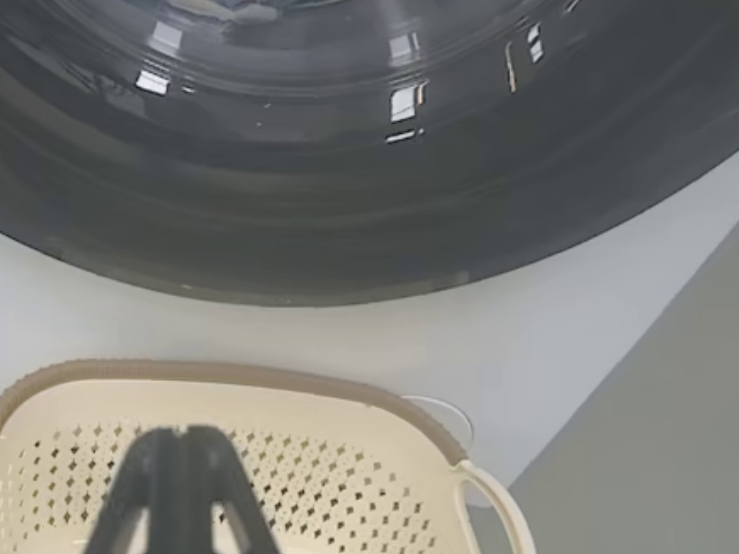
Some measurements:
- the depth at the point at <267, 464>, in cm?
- 52.0 cm.
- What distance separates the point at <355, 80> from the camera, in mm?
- 387 mm.
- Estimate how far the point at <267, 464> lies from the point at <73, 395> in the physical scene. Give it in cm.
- 14.0 cm.
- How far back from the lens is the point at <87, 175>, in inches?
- 13.5 in.
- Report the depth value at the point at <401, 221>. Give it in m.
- 0.376 m.
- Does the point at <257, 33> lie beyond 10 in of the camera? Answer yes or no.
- Yes.
